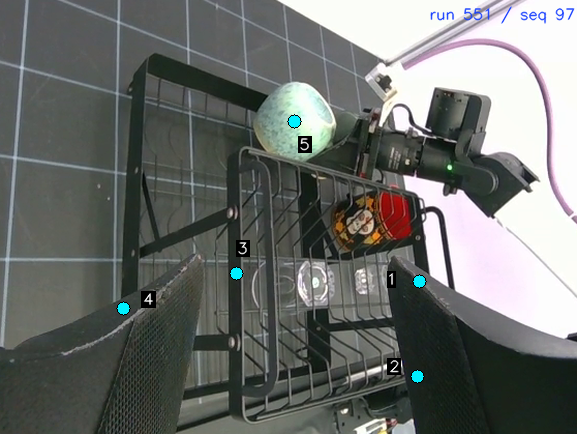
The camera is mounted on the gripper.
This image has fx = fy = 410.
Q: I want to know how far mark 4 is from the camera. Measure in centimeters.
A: About 9.6 cm.
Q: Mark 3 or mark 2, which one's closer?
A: Mark 2.
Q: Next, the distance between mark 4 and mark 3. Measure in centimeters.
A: About 20.7 cm.
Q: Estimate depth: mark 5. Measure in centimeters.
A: About 52.7 cm.
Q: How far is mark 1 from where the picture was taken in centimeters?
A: About 11.3 cm.
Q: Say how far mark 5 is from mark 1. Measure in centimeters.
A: About 43.8 cm.
